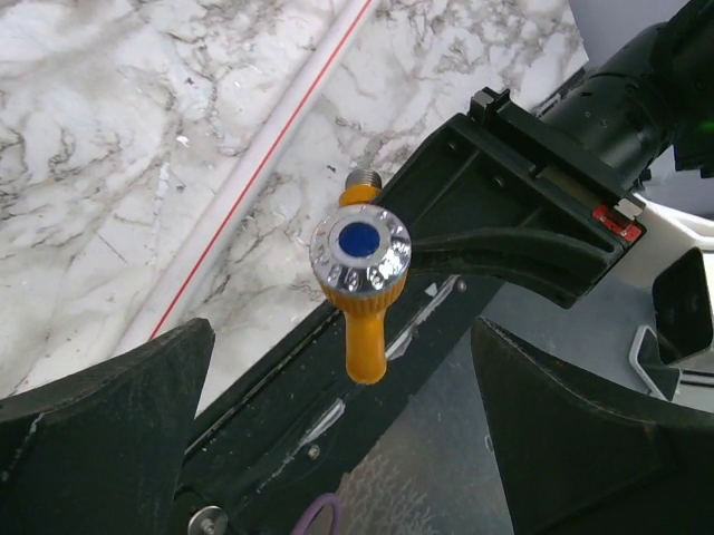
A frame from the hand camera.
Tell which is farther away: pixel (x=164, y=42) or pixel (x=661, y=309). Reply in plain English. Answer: Given pixel (x=164, y=42) and pixel (x=661, y=309), the farther one from the lens is pixel (x=164, y=42).
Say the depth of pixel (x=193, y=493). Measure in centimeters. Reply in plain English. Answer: The depth of pixel (x=193, y=493) is 32.6 cm.
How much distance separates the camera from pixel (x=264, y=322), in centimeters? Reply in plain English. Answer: The camera sees pixel (x=264, y=322) at a depth of 36.7 cm.
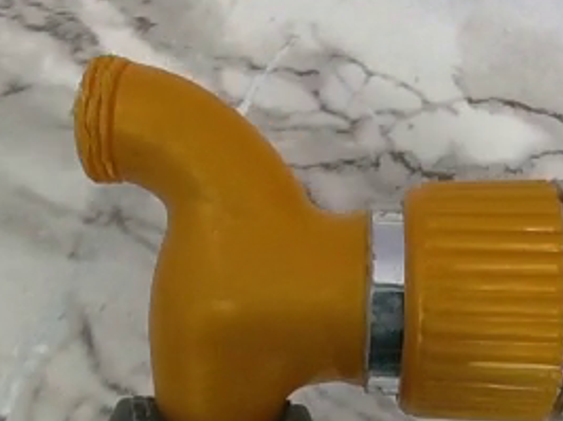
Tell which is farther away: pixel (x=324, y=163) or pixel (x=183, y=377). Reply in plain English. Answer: Given pixel (x=324, y=163) and pixel (x=183, y=377), the farther one from the lens is pixel (x=324, y=163).
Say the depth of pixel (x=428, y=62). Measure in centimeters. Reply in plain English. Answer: The depth of pixel (x=428, y=62) is 20.5 cm.
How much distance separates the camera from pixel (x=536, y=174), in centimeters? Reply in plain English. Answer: The camera sees pixel (x=536, y=174) at a depth of 20.2 cm.
